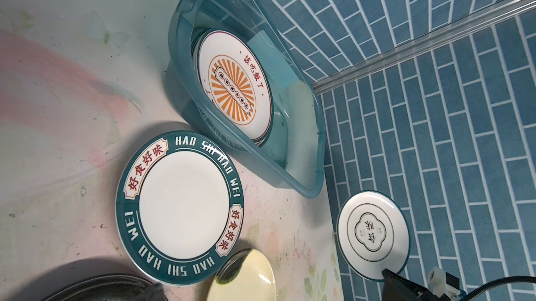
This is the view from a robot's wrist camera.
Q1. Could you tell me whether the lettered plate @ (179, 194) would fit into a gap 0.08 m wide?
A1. no

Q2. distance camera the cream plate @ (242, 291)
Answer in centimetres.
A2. 35.1 cm

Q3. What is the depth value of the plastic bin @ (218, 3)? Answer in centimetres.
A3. 38.6 cm

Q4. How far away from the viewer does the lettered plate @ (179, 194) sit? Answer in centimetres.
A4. 29.5 cm

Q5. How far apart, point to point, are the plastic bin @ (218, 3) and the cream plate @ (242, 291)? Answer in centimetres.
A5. 45.4 cm

